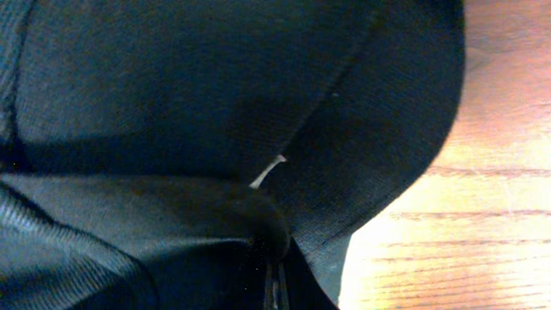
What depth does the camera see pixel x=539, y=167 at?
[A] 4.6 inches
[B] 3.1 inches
A
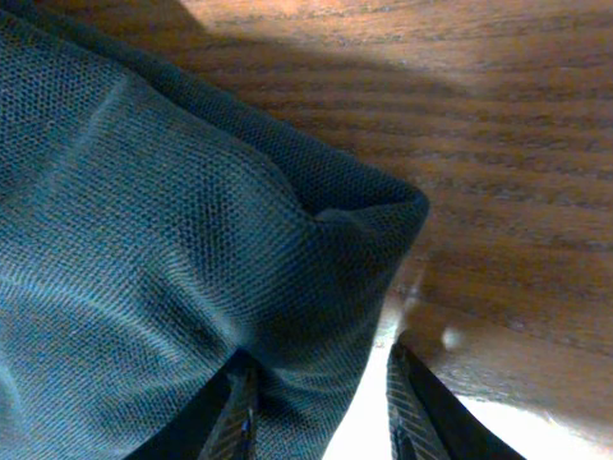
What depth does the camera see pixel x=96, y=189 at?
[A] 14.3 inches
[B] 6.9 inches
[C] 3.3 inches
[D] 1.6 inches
C
